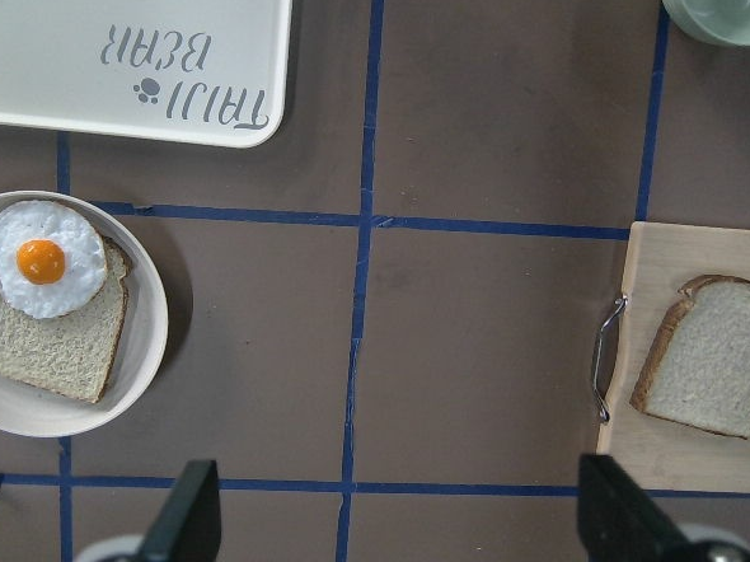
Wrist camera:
Starting at the bread seen at <697, 376> in the picture, which direction, left or right, leads horizontally to the fried egg seen at <47, 268>? Left
If the image were rotated a full 360 degrees, which side would the bread seen at <697, 376> be on, left or right? Right
